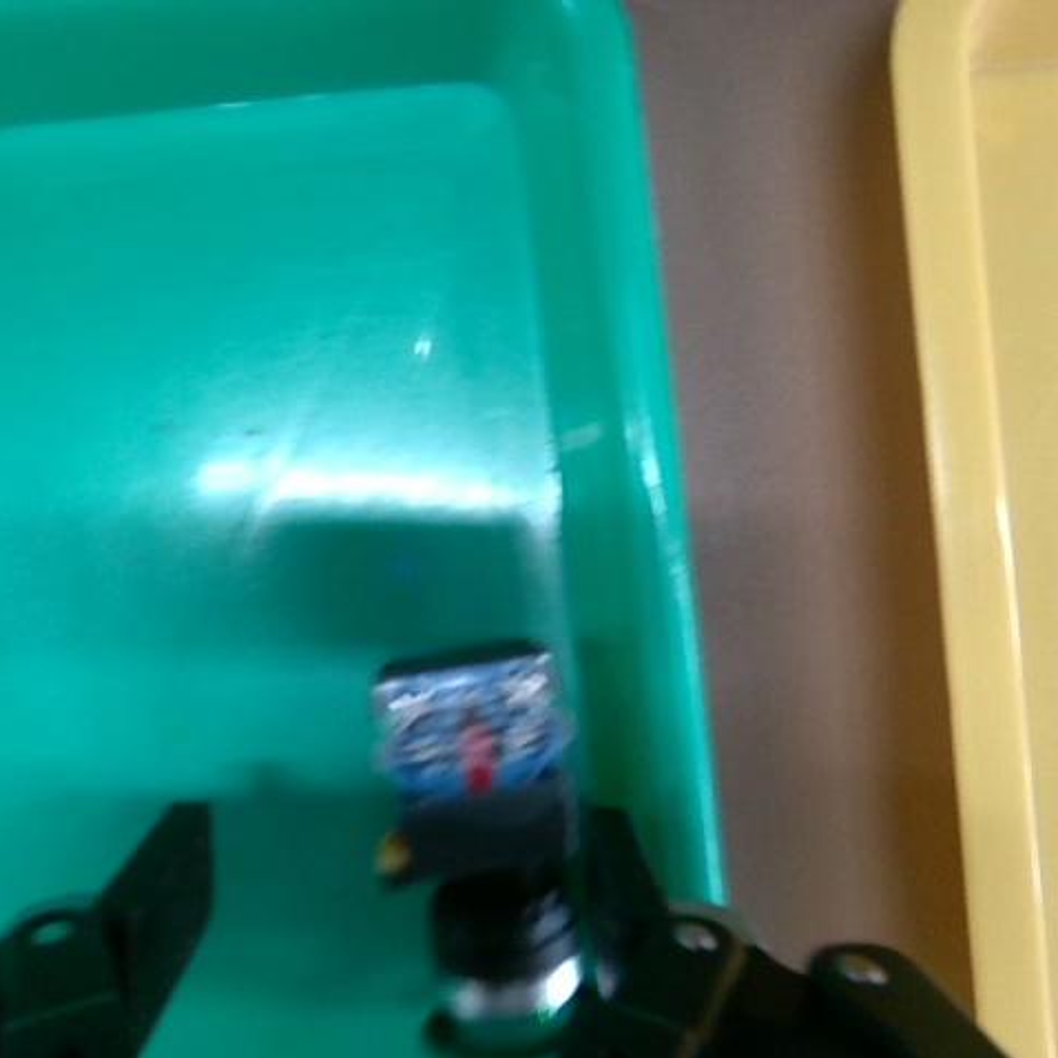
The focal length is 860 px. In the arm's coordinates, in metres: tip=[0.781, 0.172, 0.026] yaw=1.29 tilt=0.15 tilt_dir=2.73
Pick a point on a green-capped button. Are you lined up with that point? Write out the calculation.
Green-capped button: at (505, 926)
Going straight down, the gripper lands at: (405, 846)
Error right in the picture ≈ 0.019 m
Error up in the picture ≈ -0.016 m
Picture right, in the arm's axes = (cos(yaw), sin(yaw)) = (cos(1.29), sin(1.29)) = (0.277, 0.961)
Picture up, in the arm's axes = (-sin(yaw), cos(yaw)) = (-0.961, 0.277)
Move = error right × picture right + error up × picture up = 0.019 × (0.277, 0.961) + (-0.016) × (-0.961, 0.277) = (0.021, 0.014) m
New position = tip + move = (0.781, 0.172) + (0.021, 0.014) = (0.802, 0.186) m
Length of the move = √(0.021² + 0.014²) = 0.025 m
Lined up (within 0.02 m)? 0.025 ≥ 0.02, so no
